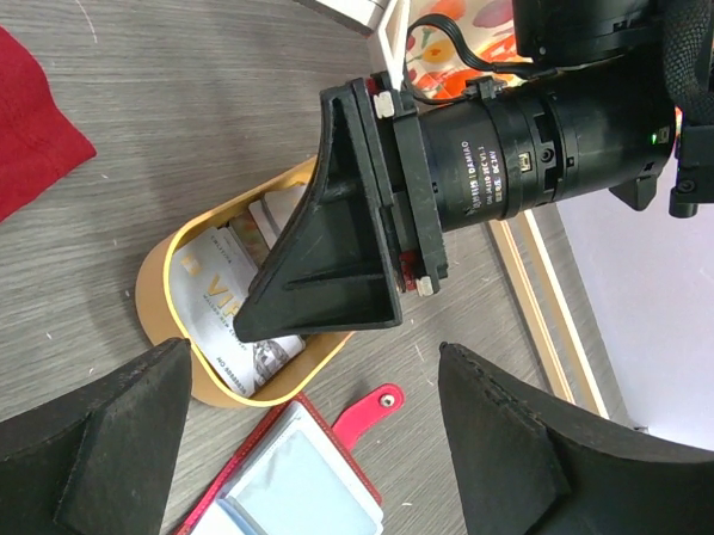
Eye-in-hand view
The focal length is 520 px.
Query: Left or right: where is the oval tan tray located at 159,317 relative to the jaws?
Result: Left
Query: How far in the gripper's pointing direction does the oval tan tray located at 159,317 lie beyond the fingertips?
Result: 6.4 centimeters
